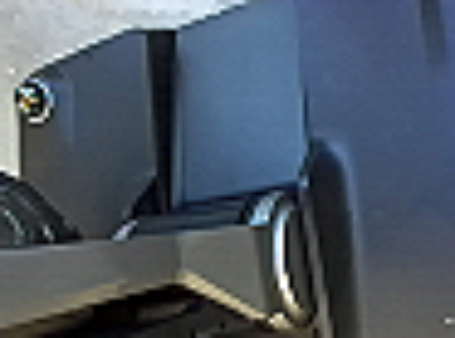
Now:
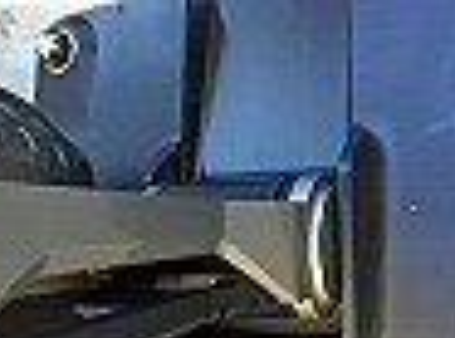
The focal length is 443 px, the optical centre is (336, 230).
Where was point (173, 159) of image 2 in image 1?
[150, 192]
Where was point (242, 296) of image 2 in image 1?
[209, 319]
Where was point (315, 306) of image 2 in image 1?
[288, 318]
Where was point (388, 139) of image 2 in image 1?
[346, 150]
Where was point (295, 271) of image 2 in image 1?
[263, 289]
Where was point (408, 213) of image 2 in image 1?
[372, 219]
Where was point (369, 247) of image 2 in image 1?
[337, 256]
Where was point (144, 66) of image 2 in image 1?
[114, 106]
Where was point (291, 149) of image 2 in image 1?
[259, 170]
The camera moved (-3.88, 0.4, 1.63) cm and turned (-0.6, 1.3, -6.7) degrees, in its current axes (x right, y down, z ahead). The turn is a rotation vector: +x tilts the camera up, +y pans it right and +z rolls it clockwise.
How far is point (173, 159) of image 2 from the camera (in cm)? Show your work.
Match in image 1: (150, 192)
Lens distortion: small
Corrected for the turn = (150, 192) rotated by (0.6, -1.3, 6.7) degrees = (144, 165)
Disparity in x = 144 - 173 = -29 px
Pixels from centre = 144 - 336 = -192 px
Depth = (focal length · move right - pixels from centre · move ahead) / disparity = (443 · (-3.88) - (-192) · 1.63) / (-29) = (-1718.84 - (-312.96)) / (-29) = -1405.88 / (-29) = 48.5 cm
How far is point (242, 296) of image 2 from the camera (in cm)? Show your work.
Match in image 1: (209, 319)
Lens distortion: small
Corrected for the turn = (209, 319) rotated by (0.6, -1.3, 6.7) degrees = (189, 299)
Disparity in x = 189 - 242 = -53 px
Pixels from centre = 189 - 336 = -147 px
Depth = (focal length · move right - pixels from centre · move ahead) / disparity = (443 · (-3.88) - (-147) · 1.63) / (-53) = (-1718.84 - (-239.61)) / (-53) = -1479.23 / (-53) = 27.9 cm
